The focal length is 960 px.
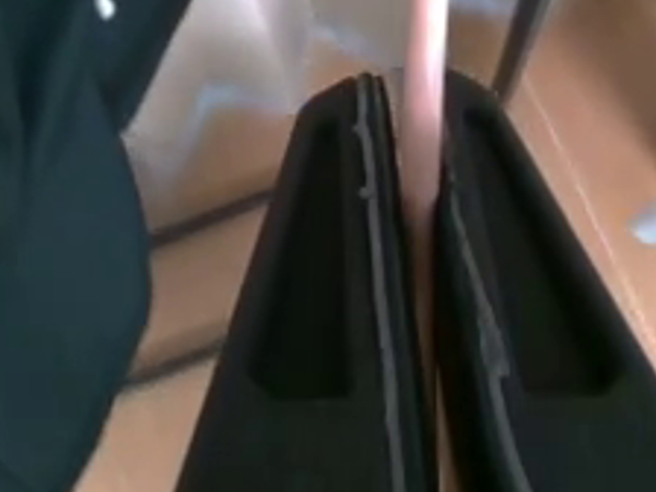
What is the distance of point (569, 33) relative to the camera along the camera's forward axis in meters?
1.315

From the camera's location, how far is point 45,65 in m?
0.407

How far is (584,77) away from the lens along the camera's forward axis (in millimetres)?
1300

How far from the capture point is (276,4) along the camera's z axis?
1046 mm

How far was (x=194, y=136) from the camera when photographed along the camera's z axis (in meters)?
1.319

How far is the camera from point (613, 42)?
1.309 meters

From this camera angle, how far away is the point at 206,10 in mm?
1025

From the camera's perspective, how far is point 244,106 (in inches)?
52.12
